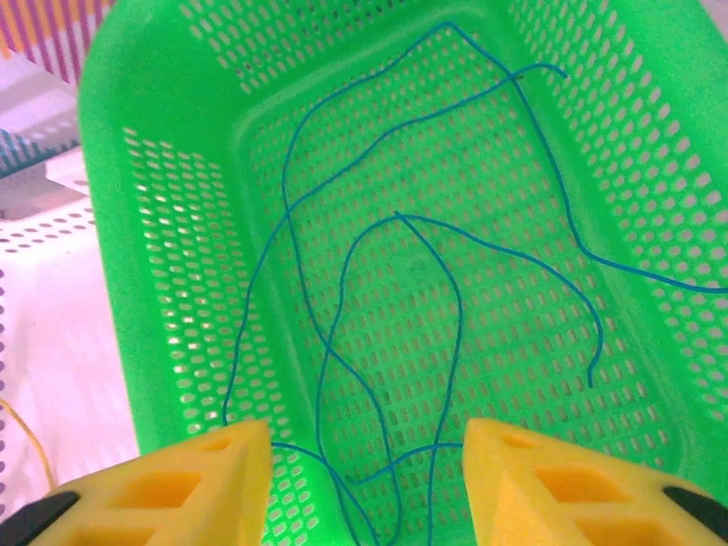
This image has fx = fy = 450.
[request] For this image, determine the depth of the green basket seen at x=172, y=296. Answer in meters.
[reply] approx. 0.229 m
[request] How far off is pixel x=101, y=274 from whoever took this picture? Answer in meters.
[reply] approx. 0.347 m
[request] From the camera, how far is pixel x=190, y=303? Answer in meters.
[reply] approx. 0.238 m
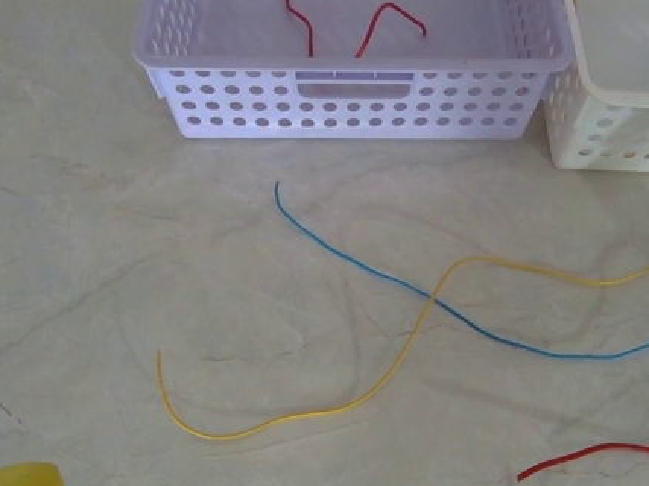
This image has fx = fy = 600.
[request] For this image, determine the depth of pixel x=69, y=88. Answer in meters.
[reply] approx. 0.446 m
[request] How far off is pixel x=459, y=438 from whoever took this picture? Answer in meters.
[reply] approx. 0.316 m
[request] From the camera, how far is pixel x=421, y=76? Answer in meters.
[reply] approx. 0.346 m
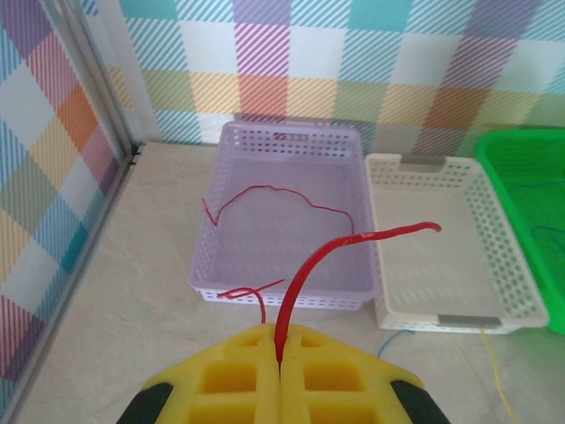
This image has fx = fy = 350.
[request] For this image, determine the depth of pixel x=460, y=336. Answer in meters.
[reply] approx. 0.504 m
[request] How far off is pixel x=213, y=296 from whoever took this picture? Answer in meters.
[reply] approx. 0.508 m
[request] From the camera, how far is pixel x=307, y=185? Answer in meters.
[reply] approx. 0.666 m
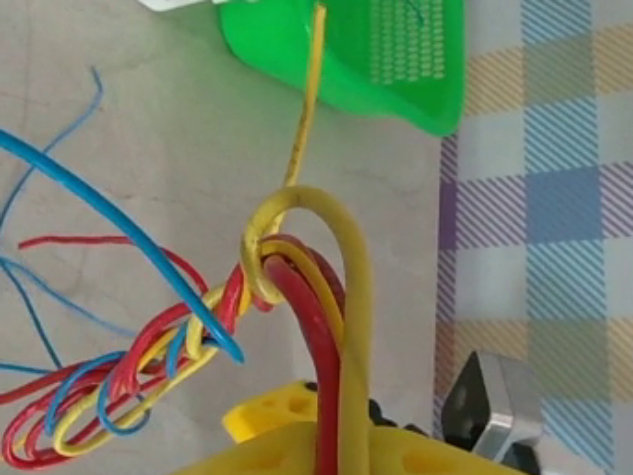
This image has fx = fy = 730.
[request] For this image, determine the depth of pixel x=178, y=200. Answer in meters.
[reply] approx. 0.471 m
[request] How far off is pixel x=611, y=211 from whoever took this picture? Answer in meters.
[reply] approx. 0.803 m
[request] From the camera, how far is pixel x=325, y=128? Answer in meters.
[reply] approx. 0.630 m
